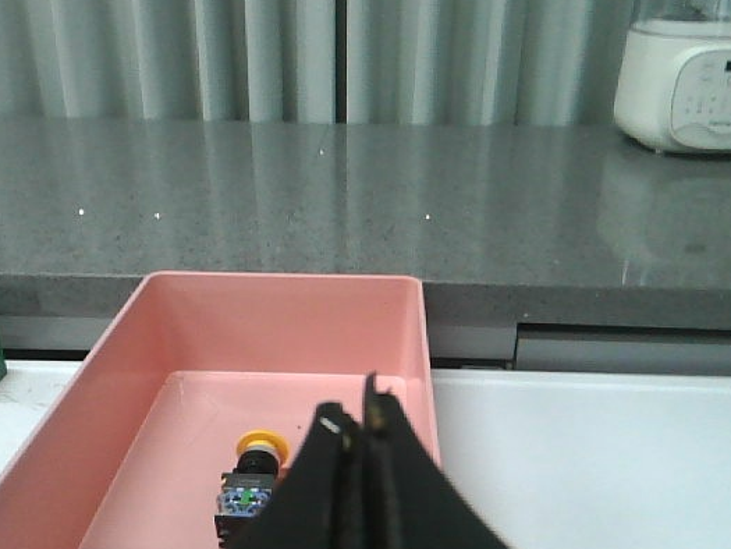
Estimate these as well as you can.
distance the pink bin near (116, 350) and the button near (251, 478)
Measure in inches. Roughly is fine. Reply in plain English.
Close to 6 inches.

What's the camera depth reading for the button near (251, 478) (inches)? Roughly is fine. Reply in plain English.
Its depth is about 18 inches.

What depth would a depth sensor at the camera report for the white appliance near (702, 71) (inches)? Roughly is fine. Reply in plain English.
Somewhere near 36 inches.

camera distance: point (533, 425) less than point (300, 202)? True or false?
True

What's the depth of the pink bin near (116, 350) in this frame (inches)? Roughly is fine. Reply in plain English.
Its depth is about 20 inches.

